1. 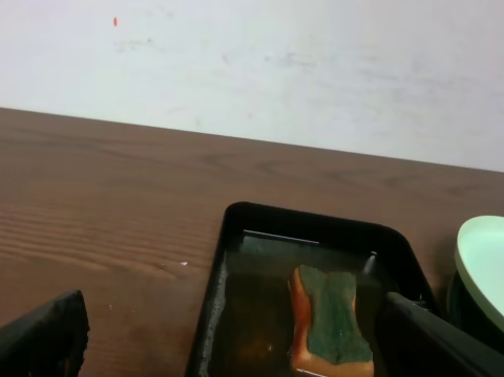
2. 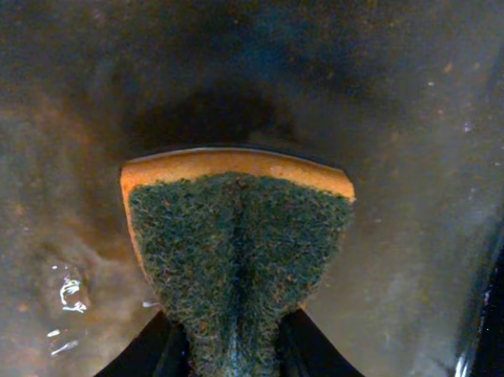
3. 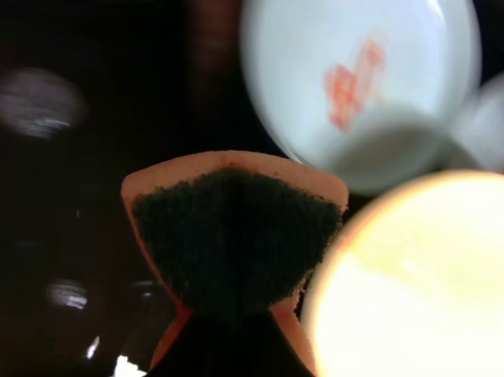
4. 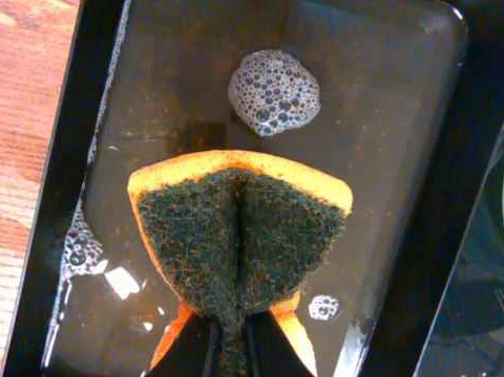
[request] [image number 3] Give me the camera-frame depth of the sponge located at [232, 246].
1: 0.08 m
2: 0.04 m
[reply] 1: 0.08 m
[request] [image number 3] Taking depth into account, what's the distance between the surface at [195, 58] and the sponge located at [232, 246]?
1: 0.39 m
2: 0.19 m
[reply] 2: 0.19 m
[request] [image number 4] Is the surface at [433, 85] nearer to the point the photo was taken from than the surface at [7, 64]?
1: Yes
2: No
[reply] 2: No
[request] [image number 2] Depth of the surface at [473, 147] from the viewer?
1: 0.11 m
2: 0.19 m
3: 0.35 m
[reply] 1: 0.11 m
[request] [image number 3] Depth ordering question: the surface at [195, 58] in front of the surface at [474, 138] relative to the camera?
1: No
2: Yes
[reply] 2: Yes
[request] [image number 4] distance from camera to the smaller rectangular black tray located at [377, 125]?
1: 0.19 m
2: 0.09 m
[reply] 1: 0.19 m
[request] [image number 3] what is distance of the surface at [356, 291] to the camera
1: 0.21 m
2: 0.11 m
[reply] 1: 0.21 m
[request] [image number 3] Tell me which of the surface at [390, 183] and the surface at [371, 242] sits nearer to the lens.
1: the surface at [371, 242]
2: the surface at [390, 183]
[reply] 1: the surface at [371, 242]
